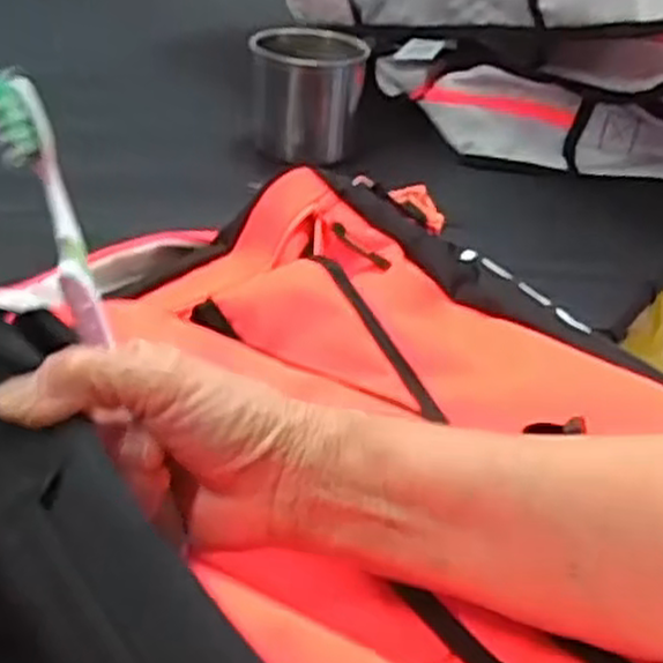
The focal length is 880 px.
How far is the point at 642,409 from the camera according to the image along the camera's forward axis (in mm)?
460

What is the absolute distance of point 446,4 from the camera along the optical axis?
0.799m

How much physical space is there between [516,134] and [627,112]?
0.108 meters

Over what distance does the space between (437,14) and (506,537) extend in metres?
0.619

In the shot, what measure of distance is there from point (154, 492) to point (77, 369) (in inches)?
2.16

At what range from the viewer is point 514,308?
558 mm

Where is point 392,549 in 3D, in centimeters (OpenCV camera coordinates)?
(2.3, 8.1, 32.4)

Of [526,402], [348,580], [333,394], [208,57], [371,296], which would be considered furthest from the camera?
[208,57]

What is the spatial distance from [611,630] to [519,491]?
0.193 ft

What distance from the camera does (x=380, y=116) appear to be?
0.901 metres

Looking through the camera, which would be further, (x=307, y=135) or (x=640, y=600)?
(x=307, y=135)

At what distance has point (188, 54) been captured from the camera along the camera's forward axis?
3.531 ft

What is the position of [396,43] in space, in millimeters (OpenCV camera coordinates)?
(63, -276, 854)

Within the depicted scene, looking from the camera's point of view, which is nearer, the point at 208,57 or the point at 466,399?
the point at 466,399

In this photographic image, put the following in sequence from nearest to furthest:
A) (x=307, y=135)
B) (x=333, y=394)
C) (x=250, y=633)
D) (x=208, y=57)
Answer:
(x=250, y=633) < (x=333, y=394) < (x=307, y=135) < (x=208, y=57)

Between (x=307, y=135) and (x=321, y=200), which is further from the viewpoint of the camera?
(x=307, y=135)

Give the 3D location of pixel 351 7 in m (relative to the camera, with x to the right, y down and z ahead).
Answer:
(0.020, -0.322, 0.888)

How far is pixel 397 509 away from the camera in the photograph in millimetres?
321

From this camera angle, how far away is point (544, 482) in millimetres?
311

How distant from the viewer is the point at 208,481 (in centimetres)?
32.2

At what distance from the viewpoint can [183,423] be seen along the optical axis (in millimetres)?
307

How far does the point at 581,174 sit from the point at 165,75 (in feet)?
1.895

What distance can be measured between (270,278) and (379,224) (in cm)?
12.6
